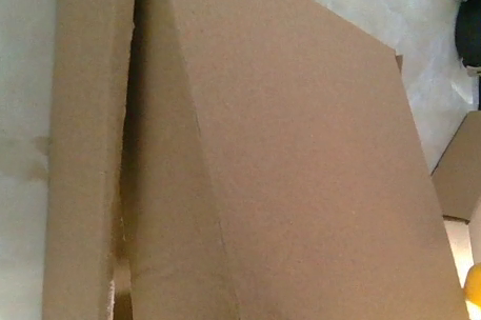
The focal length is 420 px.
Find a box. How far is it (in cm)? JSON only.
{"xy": [283, 225], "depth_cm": 10.7}
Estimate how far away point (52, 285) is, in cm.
14.5
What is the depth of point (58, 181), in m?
0.137
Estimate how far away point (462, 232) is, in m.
0.342
